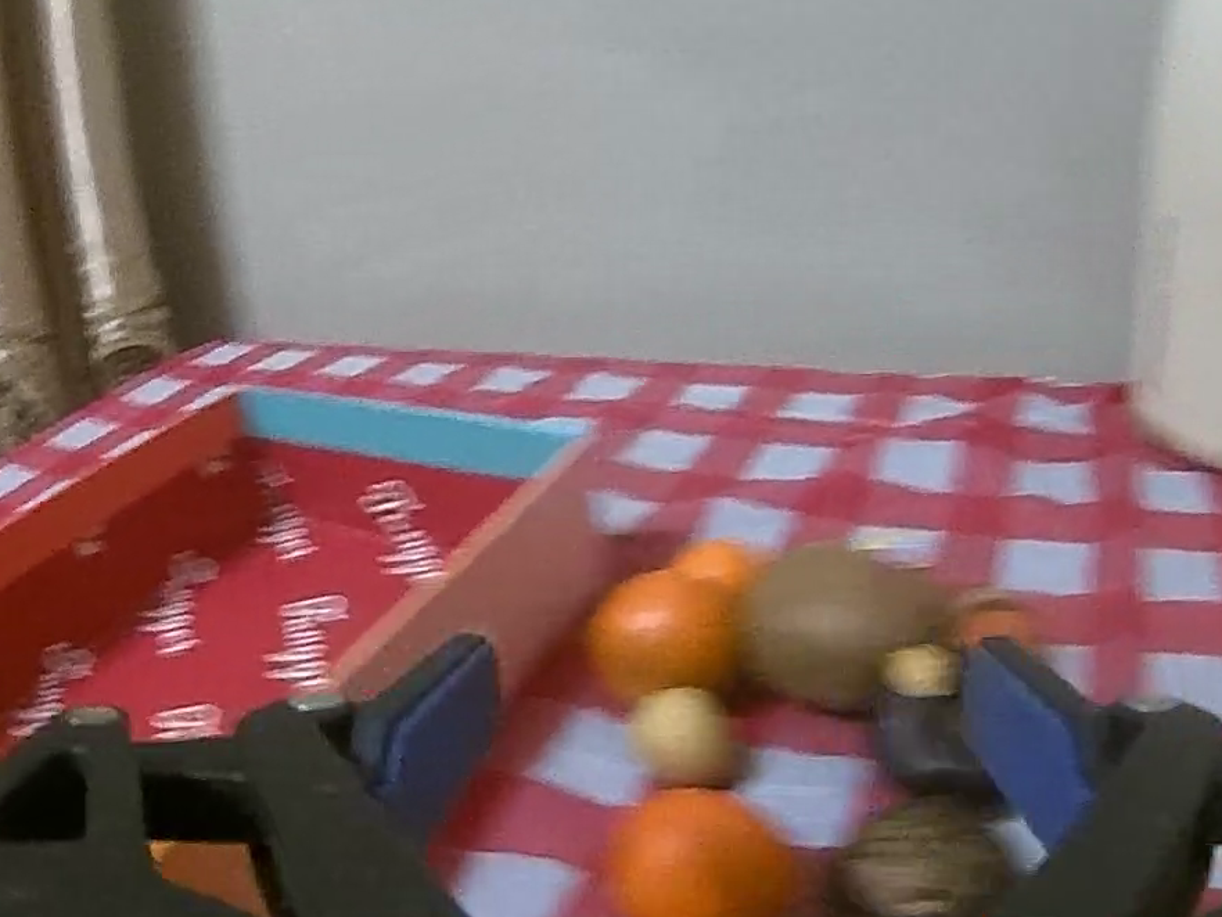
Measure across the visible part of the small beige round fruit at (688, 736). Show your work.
Physical size ~ 2.7 cm
Edges: (631, 736), (736, 736)
Size in pixels = 736 - 631 = 105 px
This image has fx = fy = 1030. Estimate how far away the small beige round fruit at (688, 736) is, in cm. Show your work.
Depth = focal length * physical size / size in pixels = 1030 * 2.7 / 105 = 26.5 cm
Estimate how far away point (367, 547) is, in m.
0.378
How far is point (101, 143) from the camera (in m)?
0.594
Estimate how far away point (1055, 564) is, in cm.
34.9
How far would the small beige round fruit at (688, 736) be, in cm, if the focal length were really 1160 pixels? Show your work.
Depth = focal length * physical size / size in pixels = 1160 * 2.7 / 105 = 29.8 cm
